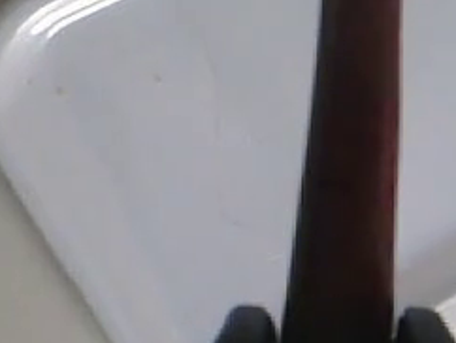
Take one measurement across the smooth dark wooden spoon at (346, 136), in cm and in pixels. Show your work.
Actual span ≈ 1.0 cm
Edges: (310, 134), (398, 139)
Apparent span = sqrt((398 - 310)^2 + (139 - 134)^2) = 88 px
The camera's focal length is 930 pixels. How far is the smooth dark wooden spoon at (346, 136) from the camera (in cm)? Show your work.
Depth = focal length * actual span / apparent span = 930 * 1.0 / 88 = 10.6 cm
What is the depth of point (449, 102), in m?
0.317
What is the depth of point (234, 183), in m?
0.289
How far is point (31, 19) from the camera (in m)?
0.222
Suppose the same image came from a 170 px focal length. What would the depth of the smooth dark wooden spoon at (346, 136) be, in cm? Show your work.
Depth = focal length * actual span / apparent span = 170 * 1.0 / 88 = 1.9 cm
